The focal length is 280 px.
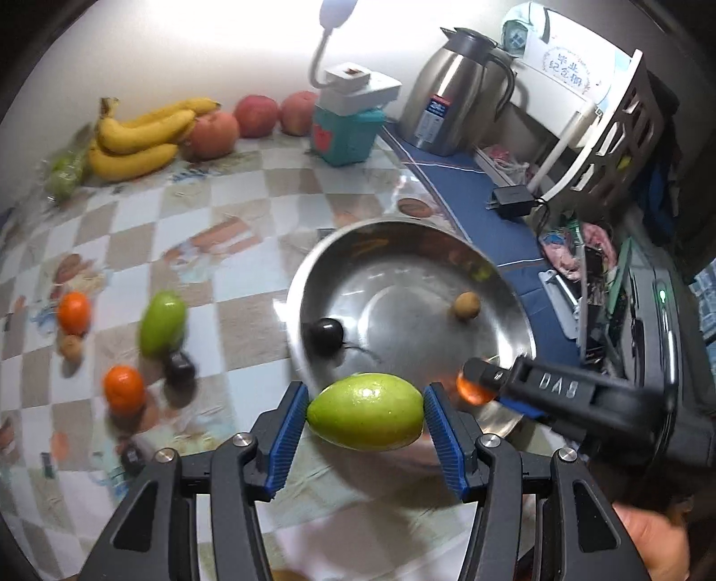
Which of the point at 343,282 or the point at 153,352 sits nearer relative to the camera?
the point at 153,352

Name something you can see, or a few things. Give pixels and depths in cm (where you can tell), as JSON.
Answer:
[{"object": "steel flask", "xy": [458, 96], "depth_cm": 34.9}, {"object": "steel bowl", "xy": [514, 297], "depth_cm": 26.0}, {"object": "small brown fruit", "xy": [72, 347]}, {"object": "mandarin", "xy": [469, 389], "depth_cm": 19.1}, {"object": "green oval fruit", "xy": [364, 411], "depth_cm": 10.7}, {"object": "teal box", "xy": [347, 134], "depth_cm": 29.7}]

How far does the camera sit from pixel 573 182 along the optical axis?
33.8 centimetres

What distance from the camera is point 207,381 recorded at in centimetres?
17.9

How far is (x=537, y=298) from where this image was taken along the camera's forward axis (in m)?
0.324

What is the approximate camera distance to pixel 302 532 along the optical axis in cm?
14.3

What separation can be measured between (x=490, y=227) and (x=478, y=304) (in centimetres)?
18.6

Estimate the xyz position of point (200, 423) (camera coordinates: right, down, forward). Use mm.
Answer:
(-117, 79, 163)

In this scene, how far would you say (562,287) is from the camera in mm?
334

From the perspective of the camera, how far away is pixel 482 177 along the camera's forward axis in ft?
1.505

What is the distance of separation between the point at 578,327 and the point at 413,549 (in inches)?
13.02

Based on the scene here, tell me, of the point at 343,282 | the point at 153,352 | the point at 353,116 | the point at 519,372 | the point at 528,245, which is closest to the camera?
the point at 519,372

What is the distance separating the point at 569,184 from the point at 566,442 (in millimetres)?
409

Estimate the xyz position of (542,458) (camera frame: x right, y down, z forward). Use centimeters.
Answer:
(5.9, 4.8, 6.7)

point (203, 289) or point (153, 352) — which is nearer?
point (153, 352)

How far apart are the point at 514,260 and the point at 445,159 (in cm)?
25.0

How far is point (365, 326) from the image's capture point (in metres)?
0.236

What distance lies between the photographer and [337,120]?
0.904ft
